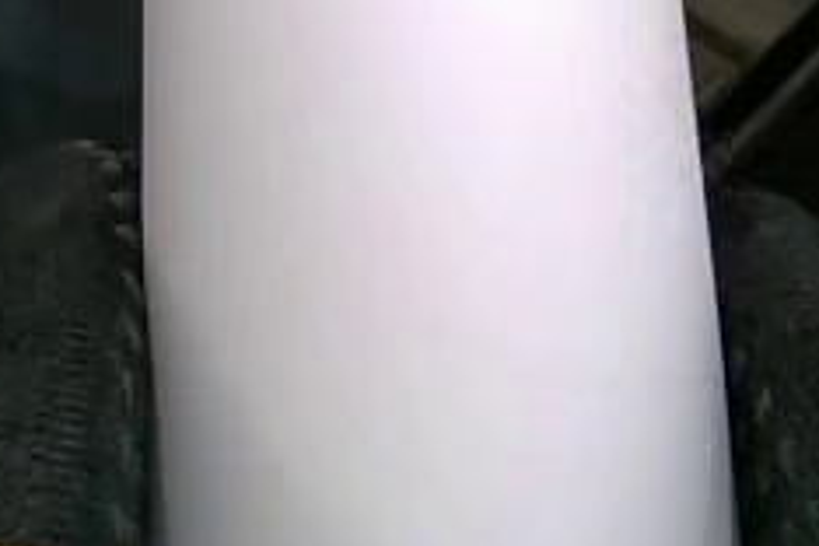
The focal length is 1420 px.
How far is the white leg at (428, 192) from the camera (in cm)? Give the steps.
Actual size ≈ 3.2 cm
Edges: (141, 198), (701, 188)
Apparent size = √((701 − 141)² + (198 − 188)²) = 560 px
Distance from the camera = focal length × actual size / apparent size = 1420 × 3.2 / 560 = 8.1 cm
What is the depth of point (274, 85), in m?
0.078
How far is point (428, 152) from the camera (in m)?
0.074
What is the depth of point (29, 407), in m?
0.066
